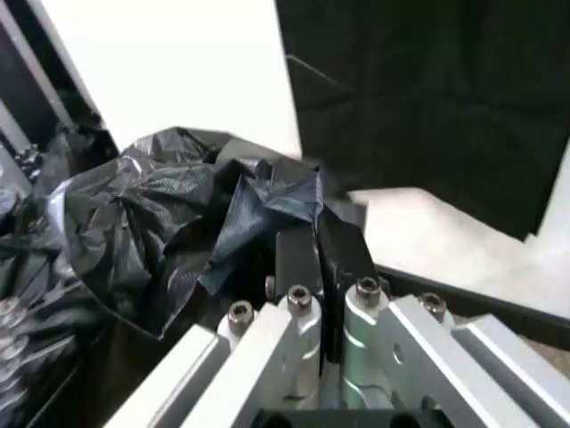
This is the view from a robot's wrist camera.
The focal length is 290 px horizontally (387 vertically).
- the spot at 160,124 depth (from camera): 66.1 cm
